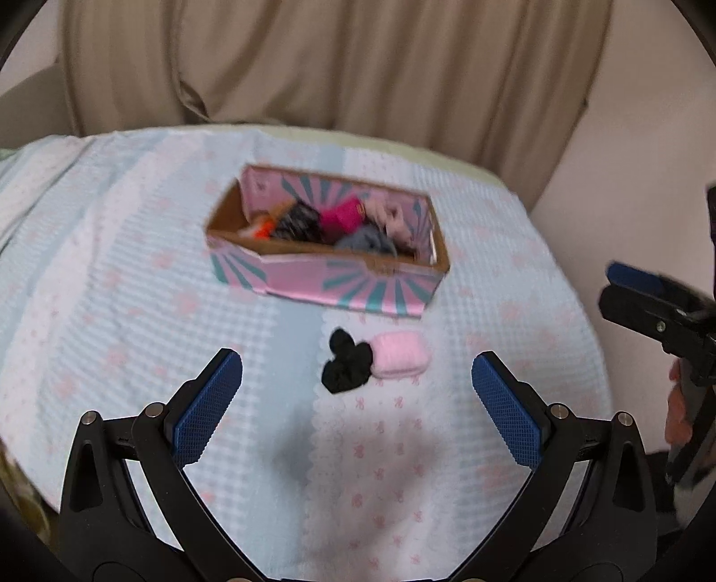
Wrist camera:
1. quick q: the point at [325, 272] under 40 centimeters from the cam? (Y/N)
Y.
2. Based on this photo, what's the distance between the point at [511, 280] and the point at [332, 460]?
Straight line: 41.2 centimeters.
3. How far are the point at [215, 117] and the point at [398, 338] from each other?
~82.1 centimeters
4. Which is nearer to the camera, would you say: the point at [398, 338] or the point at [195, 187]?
Should be the point at [398, 338].
